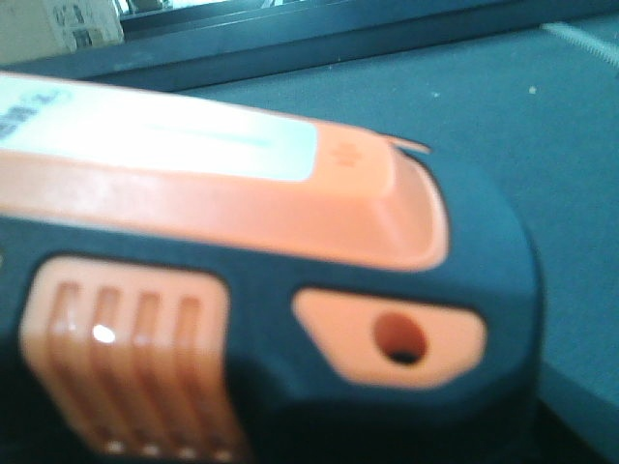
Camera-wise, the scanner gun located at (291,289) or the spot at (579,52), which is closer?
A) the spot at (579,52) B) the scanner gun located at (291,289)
B
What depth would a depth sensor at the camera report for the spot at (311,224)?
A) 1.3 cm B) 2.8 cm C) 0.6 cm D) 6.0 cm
D
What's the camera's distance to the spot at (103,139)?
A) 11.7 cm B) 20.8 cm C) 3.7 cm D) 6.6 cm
D
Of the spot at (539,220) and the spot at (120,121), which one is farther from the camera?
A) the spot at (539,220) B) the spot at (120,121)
A
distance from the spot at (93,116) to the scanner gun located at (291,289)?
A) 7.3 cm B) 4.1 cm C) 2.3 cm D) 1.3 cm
B
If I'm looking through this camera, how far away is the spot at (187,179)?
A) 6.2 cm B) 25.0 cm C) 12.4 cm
A
